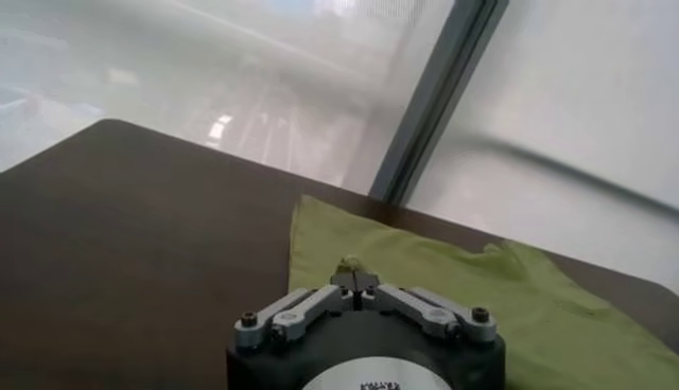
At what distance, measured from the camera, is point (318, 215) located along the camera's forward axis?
0.487 m

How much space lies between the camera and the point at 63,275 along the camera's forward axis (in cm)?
28.1

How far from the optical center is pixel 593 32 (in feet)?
2.146

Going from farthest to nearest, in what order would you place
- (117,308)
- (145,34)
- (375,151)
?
1. (375,151)
2. (145,34)
3. (117,308)

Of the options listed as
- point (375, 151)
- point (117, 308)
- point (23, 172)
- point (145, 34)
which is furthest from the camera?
point (375, 151)

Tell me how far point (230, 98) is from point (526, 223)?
741mm

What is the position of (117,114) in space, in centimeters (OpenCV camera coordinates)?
(-41.4, -15.0, 63.9)

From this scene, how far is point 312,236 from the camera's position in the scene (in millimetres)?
441

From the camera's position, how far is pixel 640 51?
0.673 metres

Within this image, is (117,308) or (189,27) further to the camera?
(189,27)

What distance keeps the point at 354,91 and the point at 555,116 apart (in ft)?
1.426

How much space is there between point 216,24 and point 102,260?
455 mm

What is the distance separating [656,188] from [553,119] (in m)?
0.354

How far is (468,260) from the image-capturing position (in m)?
0.520

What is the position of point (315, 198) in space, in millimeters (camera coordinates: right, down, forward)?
(-39, 3, 531)

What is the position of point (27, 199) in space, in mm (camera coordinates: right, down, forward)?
(-302, 3, 332)

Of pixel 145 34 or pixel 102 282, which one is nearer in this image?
pixel 102 282

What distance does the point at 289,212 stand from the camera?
47.2 cm

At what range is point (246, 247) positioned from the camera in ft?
1.265

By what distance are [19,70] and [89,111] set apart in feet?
0.375

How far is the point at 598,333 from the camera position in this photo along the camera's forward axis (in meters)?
0.467

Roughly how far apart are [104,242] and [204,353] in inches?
5.88
